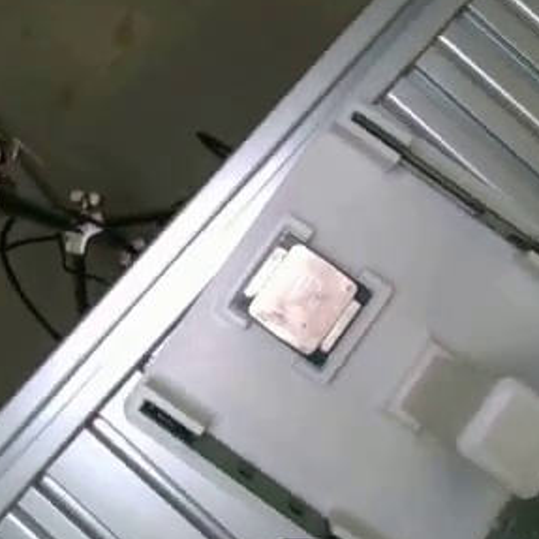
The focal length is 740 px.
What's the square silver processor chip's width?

Approx. 0.048 m.

